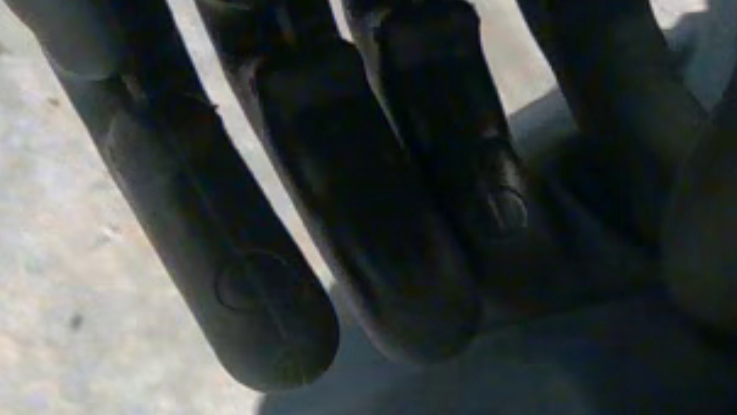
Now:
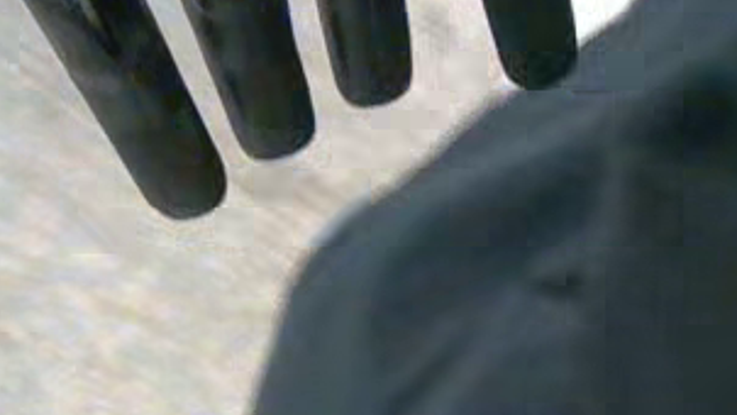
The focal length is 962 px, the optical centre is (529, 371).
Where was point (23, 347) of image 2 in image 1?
[31, 113]
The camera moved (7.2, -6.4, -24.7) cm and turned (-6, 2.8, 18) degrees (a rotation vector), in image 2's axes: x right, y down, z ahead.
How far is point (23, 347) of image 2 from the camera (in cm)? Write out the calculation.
Match in image 1: (31, 113)
Lens distortion: small
Without the rotation = (31, 113) rotated by (6, -2.8, -18) degrees = (-119, 180)
Parallax in y = 180 − 347 = -167 px
Pixels from centre = 180 − 371 = -191 px
Depth = (focal length × move down − pixels from centre × move ahead) / parallax = (962 × (-6.4) − (-191) × (-24.7)) / (-167) = (-6156.8 − 4717.7) / (-167) = -10874.5 / (-167) = 65.1 cm
